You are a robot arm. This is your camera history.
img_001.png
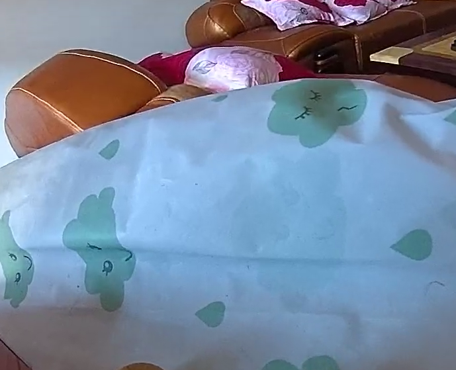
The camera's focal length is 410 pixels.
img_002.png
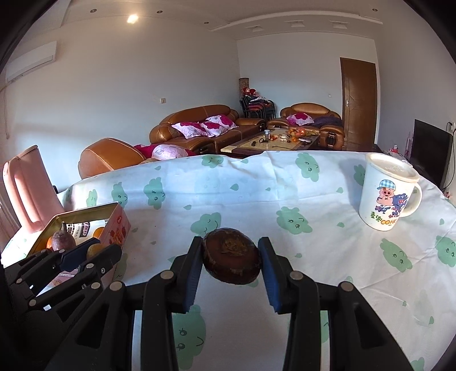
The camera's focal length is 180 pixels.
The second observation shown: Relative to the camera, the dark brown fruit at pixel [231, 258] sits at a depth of 10.1 centimetres.
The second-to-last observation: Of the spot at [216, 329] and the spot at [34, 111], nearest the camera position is the spot at [216, 329].
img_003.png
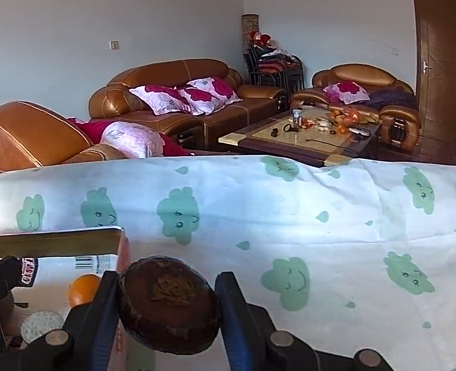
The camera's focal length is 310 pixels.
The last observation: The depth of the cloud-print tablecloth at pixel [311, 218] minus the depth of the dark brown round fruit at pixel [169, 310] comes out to 21.2 centimetres.
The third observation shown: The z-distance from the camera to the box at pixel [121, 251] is 22.2 centimetres.
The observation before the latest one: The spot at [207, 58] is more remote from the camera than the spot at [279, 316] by 273.4 centimetres.
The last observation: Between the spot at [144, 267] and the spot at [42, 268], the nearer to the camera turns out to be the spot at [144, 267].
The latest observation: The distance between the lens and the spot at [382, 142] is 299.5 centimetres.
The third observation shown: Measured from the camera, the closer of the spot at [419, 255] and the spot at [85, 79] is the spot at [419, 255].
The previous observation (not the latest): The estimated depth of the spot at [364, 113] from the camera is 281.3 centimetres.
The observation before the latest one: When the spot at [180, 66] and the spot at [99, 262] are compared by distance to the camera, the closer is the spot at [99, 262].
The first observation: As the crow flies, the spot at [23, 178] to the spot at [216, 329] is 17.7 centimetres.
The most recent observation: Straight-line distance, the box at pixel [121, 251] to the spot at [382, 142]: 334.3 centimetres.
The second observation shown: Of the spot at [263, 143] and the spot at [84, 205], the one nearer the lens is the spot at [84, 205].
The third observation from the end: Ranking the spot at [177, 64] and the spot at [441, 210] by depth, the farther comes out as the spot at [177, 64].
